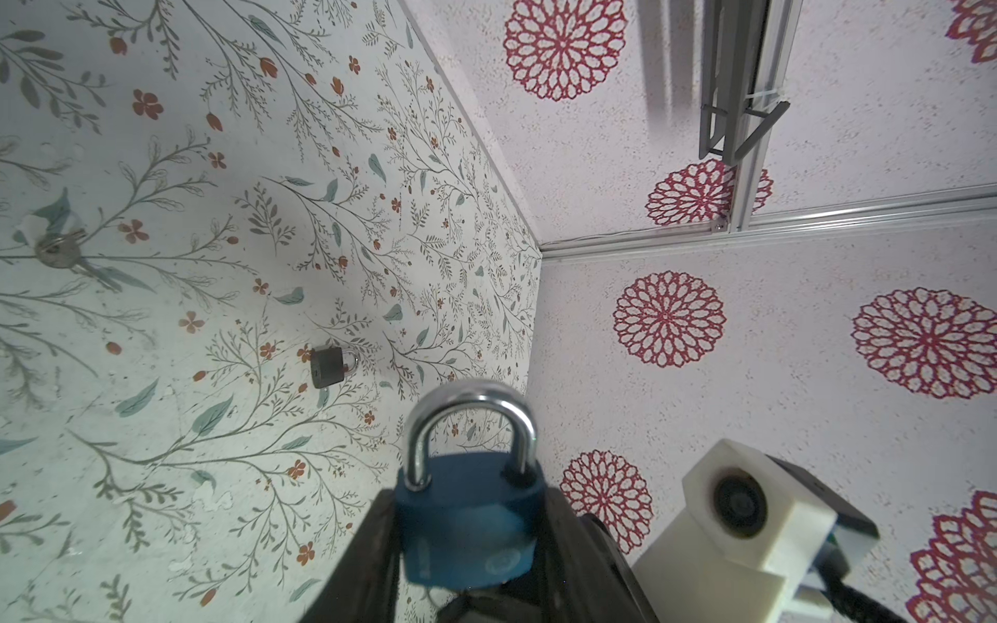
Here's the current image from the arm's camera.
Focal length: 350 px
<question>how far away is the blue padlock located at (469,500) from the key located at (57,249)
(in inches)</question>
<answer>approx 11 inches</answer>
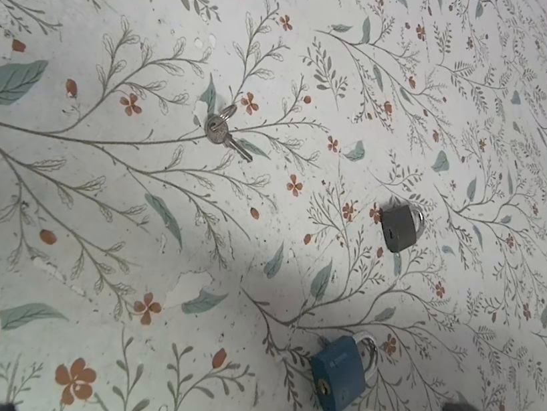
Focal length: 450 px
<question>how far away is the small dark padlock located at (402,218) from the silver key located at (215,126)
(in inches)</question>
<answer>approx 7 inches</answer>
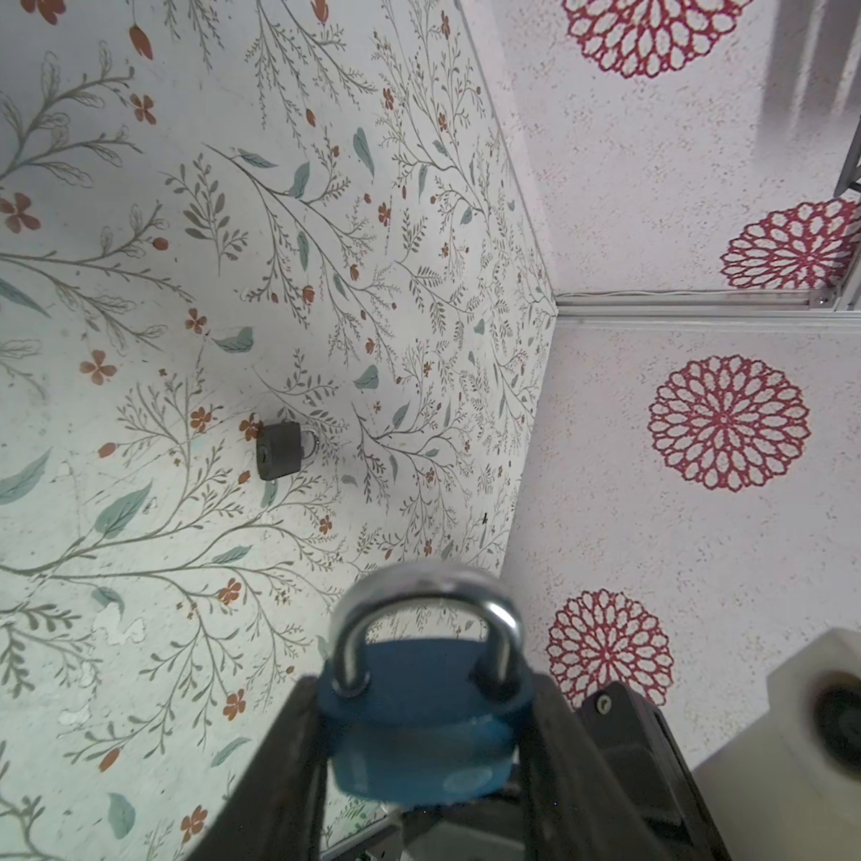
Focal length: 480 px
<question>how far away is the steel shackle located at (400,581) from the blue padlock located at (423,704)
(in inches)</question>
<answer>approx 1 inch</answer>
